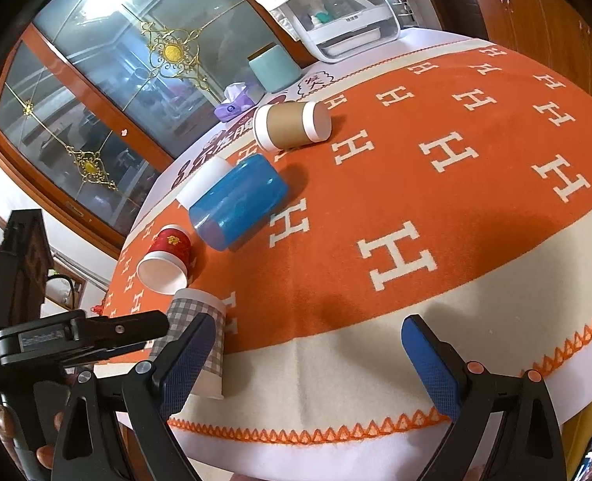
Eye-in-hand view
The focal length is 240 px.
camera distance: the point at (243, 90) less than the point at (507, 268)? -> no
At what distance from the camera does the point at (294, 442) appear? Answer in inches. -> 4.9 inches
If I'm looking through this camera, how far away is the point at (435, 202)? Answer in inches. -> 6.5 inches
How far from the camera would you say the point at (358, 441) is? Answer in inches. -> 4.2 inches
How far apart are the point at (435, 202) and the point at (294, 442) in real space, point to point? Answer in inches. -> 8.2 inches
